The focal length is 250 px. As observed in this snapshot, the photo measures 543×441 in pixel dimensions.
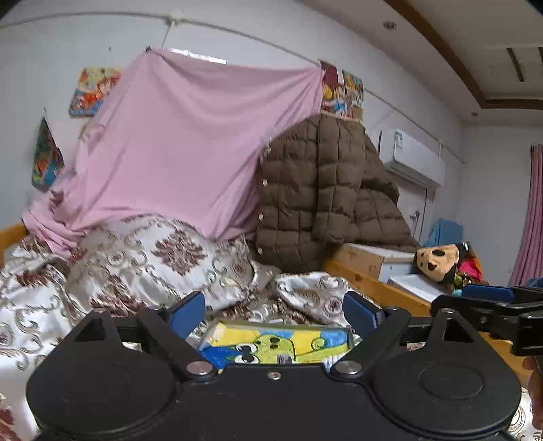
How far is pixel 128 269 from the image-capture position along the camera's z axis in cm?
62.9

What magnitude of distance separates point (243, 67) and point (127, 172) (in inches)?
30.88

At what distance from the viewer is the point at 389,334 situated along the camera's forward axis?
2.90 inches

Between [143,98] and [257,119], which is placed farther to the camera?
[257,119]

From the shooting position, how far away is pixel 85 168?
769 mm

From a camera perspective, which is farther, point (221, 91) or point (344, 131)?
point (221, 91)

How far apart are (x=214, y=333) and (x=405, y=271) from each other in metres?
0.674

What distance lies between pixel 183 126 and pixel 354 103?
1.131m

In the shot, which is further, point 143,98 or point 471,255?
point 143,98

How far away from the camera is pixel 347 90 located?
145.9 centimetres

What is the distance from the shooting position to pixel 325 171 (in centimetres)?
90.7

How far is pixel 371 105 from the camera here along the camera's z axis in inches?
62.29

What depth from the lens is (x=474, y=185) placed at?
89.13 inches

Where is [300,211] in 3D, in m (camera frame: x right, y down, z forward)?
(0.100, -0.089, 0.989)

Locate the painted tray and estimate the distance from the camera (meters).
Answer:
(277,343), 0.605 meters

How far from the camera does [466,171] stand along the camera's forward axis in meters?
2.359

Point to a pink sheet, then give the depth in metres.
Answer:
(190, 149), 1.087 metres

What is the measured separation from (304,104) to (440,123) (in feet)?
5.794

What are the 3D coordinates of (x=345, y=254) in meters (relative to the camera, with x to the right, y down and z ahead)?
(0.255, 0.071, 0.895)

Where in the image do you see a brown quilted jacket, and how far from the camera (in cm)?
(322,190), 92.2 cm
